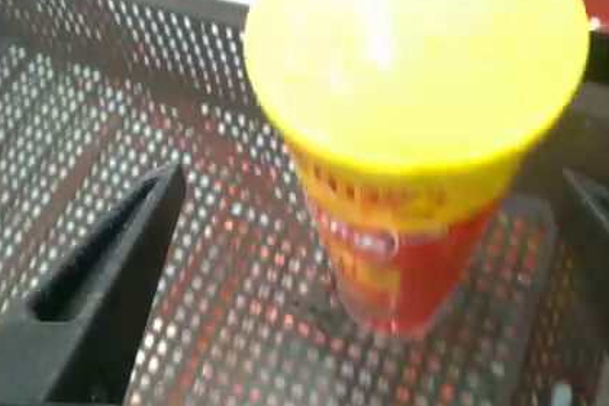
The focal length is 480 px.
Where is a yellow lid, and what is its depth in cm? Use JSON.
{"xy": [415, 42], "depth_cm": 9.3}
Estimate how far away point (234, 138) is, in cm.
34.1
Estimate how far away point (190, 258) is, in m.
0.308
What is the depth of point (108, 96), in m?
0.369
